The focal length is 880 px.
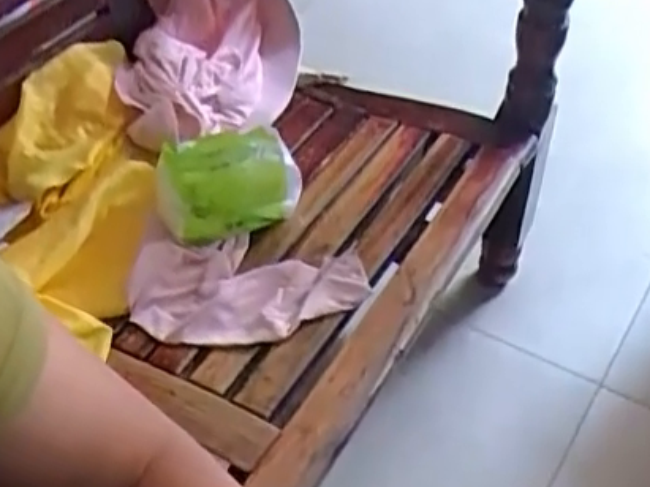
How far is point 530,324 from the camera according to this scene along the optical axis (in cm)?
121.8

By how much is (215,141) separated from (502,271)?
0.561m

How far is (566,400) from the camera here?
1165mm

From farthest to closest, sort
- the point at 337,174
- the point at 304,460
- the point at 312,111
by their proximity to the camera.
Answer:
the point at 312,111
the point at 337,174
the point at 304,460

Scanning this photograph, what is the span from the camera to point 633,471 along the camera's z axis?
42.72 inches

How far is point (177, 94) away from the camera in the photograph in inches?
41.98

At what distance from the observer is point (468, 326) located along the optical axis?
123.7cm

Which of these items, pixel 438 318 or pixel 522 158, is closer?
pixel 522 158

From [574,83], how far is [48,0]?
0.694 meters

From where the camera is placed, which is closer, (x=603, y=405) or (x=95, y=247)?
(x=95, y=247)

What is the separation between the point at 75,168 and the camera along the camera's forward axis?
2.954ft

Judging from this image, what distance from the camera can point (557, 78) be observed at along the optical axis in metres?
1.039

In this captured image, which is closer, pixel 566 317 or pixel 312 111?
pixel 312 111

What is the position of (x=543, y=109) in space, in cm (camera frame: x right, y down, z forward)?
(25.7, -15.7, 104.9)

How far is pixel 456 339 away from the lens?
4.035ft

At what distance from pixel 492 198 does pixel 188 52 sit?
0.430 metres

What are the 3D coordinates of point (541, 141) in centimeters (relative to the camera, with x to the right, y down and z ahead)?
(25.7, -12.1, 105.8)

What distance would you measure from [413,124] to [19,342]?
0.774 metres

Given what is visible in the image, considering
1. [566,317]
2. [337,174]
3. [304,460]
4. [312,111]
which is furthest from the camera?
[566,317]

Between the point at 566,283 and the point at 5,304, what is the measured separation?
1.089 m

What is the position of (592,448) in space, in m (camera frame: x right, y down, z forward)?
(0.340, 0.261, 1.128)

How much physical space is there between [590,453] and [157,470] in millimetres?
910

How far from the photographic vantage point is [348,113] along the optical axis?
1090 mm
